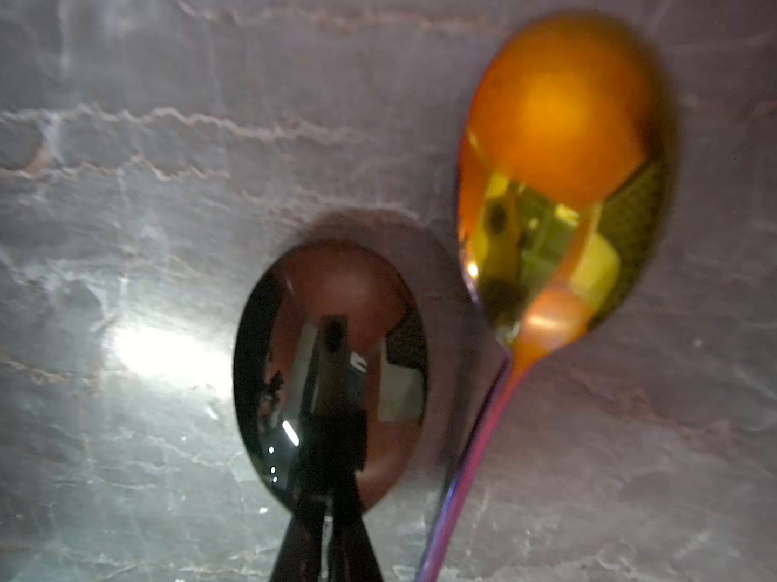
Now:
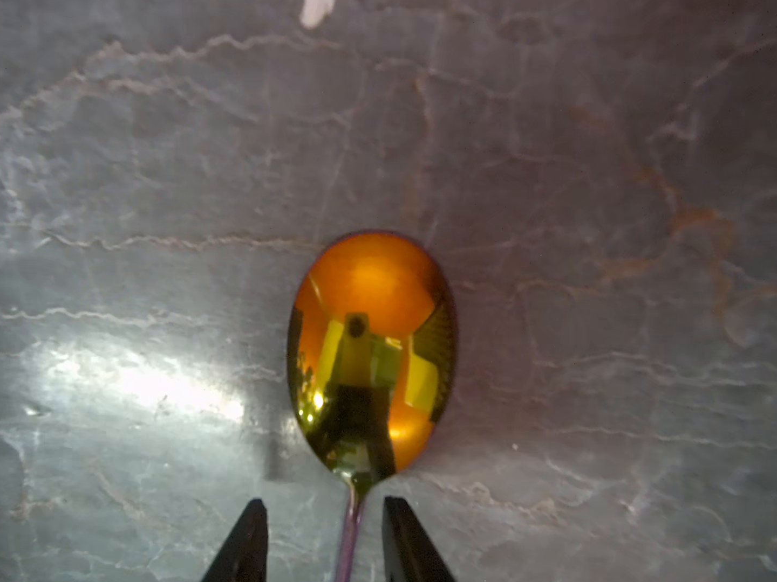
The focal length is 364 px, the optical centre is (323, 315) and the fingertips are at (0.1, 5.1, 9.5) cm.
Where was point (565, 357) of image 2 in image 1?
out of view
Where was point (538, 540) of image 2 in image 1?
[697, 473]
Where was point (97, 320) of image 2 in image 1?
[213, 129]
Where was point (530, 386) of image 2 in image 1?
[738, 257]
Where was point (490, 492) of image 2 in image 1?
[652, 404]
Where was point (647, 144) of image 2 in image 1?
out of view
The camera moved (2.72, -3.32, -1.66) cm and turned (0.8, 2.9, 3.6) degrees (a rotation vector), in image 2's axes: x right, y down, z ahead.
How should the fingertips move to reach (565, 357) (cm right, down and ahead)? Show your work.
In image 1: out of view, so can't triangulate
Depth ≈ 9.5 cm
Right of the camera = (x - centre x) * depth / focal length = (565 - 323) * 9.5 / 364 = 6.3 cm
Down from the camera = (y - centre y) * depth / focal length = (357 - 315) * 9.5 / 364 = 1.1 cm
From the fingertips = (right, down, depth) - fingertips = (6.3, 1.1, 9.5) - (0.1, 5.1, 9.5) = (6.2, -4.0, 0.0) cm
Would closing now pinch that exact spot? no
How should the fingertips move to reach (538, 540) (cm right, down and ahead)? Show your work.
In image 1: (697, 473)
Lens distortion: small
Without the rotation = (697, 473) rotated by (-0.8, -2.9, -3.6) degrees = (672, 449)
Shift in x = 672 - 538 = 134 px
Pixels from centre = 672 - 323 = 349 px
Depth = (focal length * move right - pixels from centre * move ahead) / shift = (364 * 2.72 - 349 * (-1.66)) / 134 = (990.08 - (-579.34)) / 134 = 1569.42 / 134 = 11.7 cm
Right of the camera ≈ 6.9 cm
Down from the camera ≈ 6.8 cm
From the fingertips = (right, down, depth) - fingertips = (6.9, 6.8, 11.7) - (0.1, 5.1, 9.5) = (6.8, 1.7, 2.2) cm
Would closing now pinch that exact spot? no
